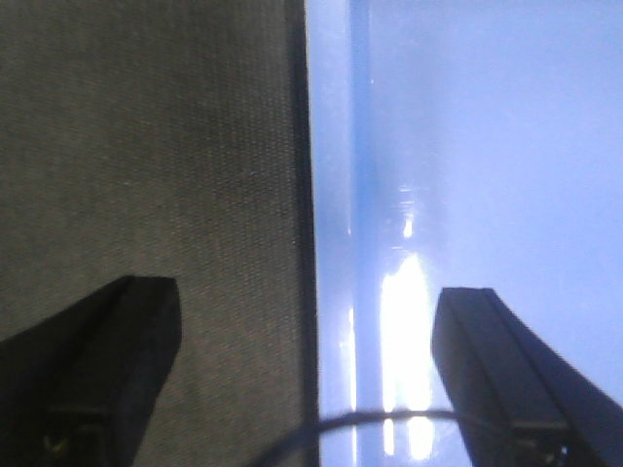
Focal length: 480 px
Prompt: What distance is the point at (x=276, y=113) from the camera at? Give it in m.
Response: It's about 0.230 metres away.

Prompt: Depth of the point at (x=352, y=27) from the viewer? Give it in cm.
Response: It's roughly 19.1 centimetres from the lens.

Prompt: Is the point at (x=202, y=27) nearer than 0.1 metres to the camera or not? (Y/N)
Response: N.

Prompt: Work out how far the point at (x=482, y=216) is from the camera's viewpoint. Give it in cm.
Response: 23.0 centimetres, roughly.

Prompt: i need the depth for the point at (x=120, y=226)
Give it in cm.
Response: Its depth is about 23.8 centimetres.

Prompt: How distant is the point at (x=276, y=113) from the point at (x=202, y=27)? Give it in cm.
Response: I get 5.3 centimetres.

